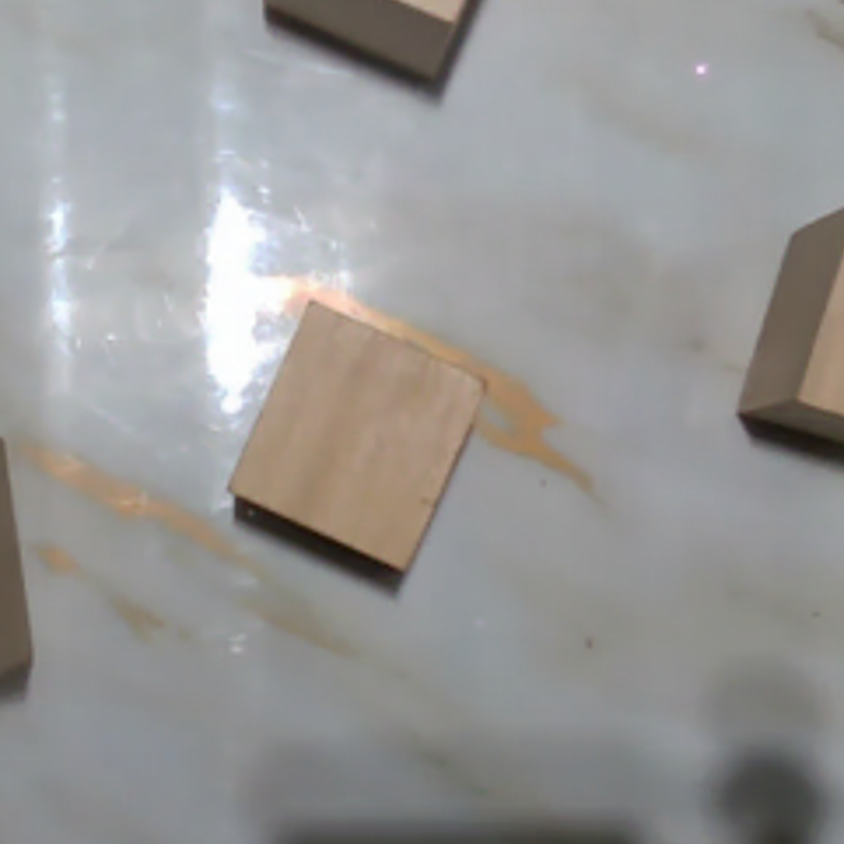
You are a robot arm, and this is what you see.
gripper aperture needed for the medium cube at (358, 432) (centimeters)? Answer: Approximately 4.8 cm.
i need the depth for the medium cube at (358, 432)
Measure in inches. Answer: Approximately 14.9 in.
